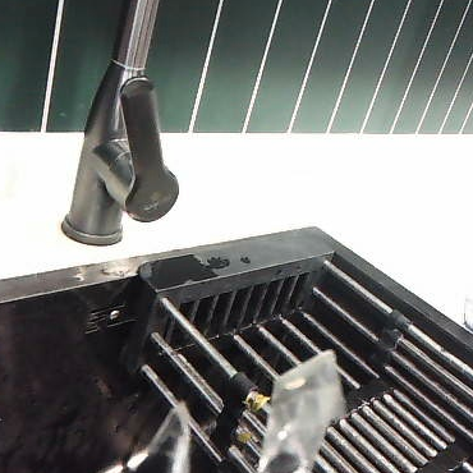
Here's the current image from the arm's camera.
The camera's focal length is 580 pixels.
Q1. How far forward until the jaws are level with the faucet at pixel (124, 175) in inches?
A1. 11.7 inches

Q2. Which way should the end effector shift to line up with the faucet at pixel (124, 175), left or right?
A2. Left

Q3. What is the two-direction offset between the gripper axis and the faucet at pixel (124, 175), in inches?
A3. Left: 4.0 inches, then down: 3.6 inches

